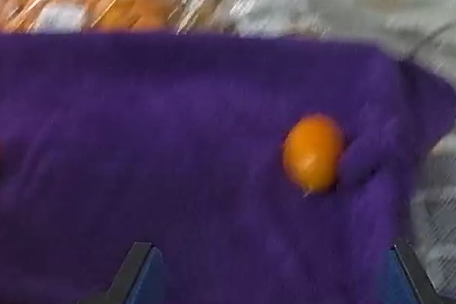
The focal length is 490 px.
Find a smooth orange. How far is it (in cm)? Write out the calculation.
Pixel: (312, 144)
Edges: (303, 189), (321, 114)
Apparent size = √((321 − 303)² + (189 − 114)²) = 77 px
Actual size ≈ 4.2 cm
Distance from the camera = focal length × actual size ÷ apparent size = 490 × 4.2 ÷ 77 = 26.7 cm
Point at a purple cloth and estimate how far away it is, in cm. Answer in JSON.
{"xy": [129, 137], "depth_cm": 30.1}
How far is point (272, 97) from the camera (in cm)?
32.0
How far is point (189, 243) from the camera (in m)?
0.241
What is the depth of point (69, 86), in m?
0.341
